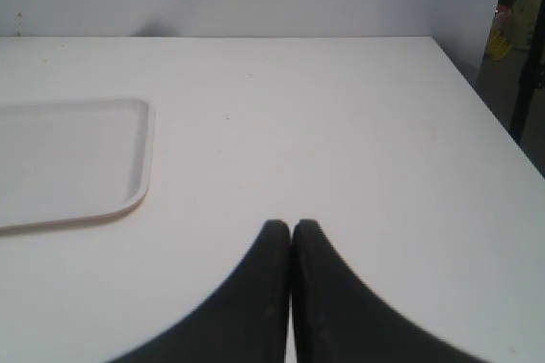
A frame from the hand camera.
To line the gripper up with the tray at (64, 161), it needs to move 20.3 cm left.
The distance from the camera to the tray is 44.8 cm.
